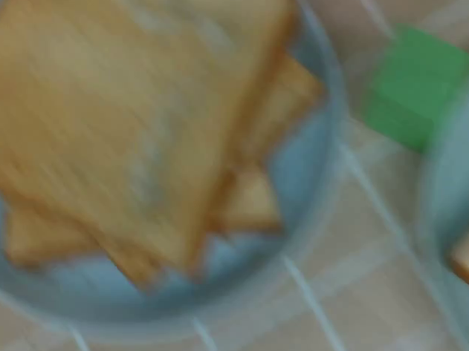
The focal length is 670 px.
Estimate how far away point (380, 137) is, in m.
0.321
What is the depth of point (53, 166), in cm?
25.9
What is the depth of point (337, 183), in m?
0.318
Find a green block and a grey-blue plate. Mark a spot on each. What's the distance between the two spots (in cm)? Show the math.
Green block: at (418, 82), depth ≈ 29.3 cm
Grey-blue plate: at (78, 295), depth ≈ 29.2 cm
Difference in the image plane ≈ 17.5 cm
Depth difference = 29.3 - 29.2 = 0.1 cm
Distance = √(difference in the image plane² + depth difference²) = √(17.5² + 0.1²) = 17.5 cm
